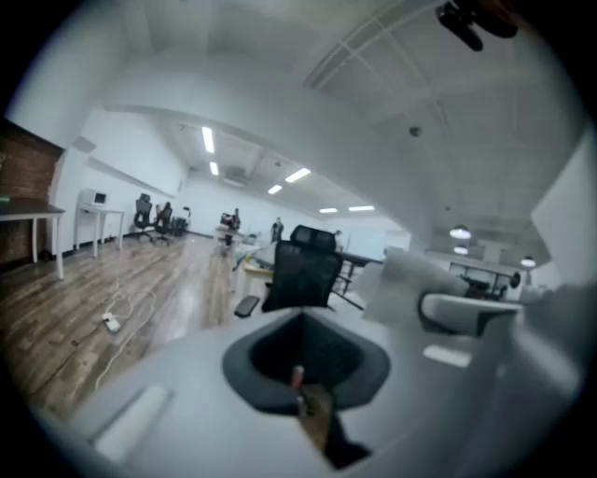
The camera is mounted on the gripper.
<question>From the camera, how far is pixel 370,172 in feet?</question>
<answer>7.7</answer>
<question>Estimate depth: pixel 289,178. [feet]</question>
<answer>14.0</answer>
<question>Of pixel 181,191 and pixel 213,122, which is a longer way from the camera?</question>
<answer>pixel 181,191</answer>
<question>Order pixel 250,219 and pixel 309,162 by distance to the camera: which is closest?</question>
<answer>pixel 309,162</answer>
